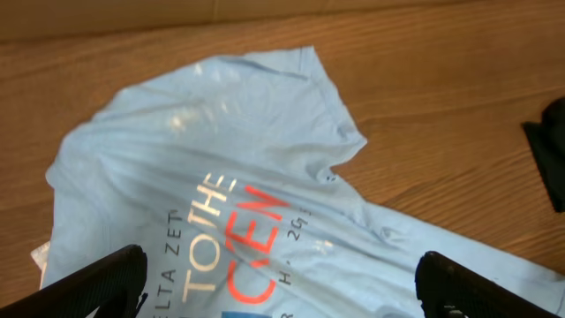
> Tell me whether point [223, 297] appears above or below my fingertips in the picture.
below
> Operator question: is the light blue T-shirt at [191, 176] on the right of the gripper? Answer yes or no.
no
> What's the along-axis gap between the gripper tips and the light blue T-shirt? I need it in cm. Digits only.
20.3
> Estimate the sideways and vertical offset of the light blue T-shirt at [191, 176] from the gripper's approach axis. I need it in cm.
10.0 to the left, 8.2 down
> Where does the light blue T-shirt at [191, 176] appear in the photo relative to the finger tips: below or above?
above
